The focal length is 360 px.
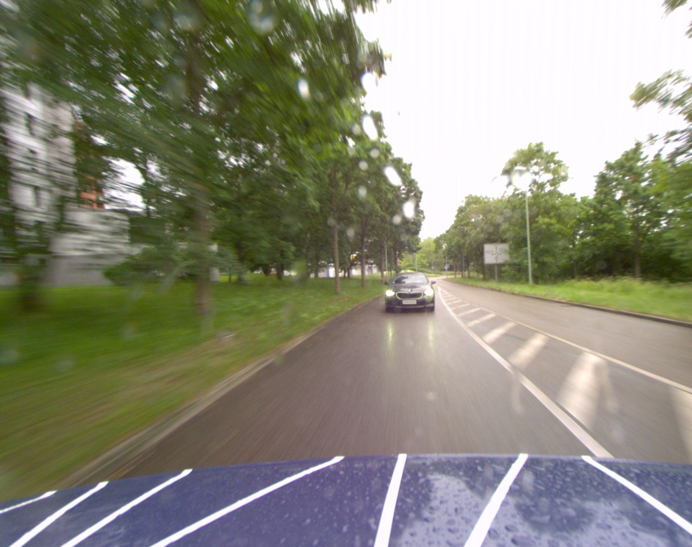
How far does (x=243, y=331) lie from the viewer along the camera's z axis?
27.7 ft

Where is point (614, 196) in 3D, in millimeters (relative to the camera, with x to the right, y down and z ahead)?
(20741, -5948, 24583)

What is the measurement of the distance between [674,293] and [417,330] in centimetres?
1189

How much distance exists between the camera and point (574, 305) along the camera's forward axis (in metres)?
13.3

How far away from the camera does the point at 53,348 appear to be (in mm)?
5529

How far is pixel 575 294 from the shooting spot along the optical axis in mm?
14223

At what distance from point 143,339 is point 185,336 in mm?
694

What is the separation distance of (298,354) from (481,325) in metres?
5.09

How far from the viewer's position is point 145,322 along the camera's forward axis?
867 cm

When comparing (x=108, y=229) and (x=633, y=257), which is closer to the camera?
(x=108, y=229)

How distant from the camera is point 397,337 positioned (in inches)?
342

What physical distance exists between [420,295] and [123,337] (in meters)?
9.88

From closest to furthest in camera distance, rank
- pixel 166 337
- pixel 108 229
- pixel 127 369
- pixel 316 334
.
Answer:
pixel 127 369 → pixel 108 229 → pixel 166 337 → pixel 316 334

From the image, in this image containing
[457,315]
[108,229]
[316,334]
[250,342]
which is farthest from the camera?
[457,315]

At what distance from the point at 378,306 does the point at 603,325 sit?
31.8 feet

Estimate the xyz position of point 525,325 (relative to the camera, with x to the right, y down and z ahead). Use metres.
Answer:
(4.98, 1.42, 9.15)

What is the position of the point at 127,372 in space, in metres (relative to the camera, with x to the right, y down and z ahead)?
(-2.83, 1.32, 5.34)

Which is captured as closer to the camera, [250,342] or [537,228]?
[250,342]

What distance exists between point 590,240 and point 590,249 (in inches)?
34.5

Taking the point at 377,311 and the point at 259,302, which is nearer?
the point at 259,302

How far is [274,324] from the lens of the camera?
32.4ft

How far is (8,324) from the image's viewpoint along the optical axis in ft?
24.2

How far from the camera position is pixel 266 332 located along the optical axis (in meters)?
8.87
